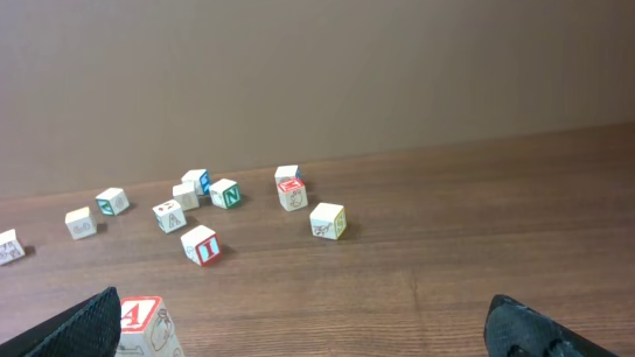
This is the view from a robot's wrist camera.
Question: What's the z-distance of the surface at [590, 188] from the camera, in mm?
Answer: approx. 461 millimeters

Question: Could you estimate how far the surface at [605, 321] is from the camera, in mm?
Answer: approx. 299 millimeters

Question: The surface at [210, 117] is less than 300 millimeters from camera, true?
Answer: no

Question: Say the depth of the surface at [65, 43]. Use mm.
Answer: approx. 553 millimeters

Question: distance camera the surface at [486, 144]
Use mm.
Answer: approx. 609 millimeters

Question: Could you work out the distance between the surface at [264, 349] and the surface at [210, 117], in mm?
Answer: approx. 401 millimeters

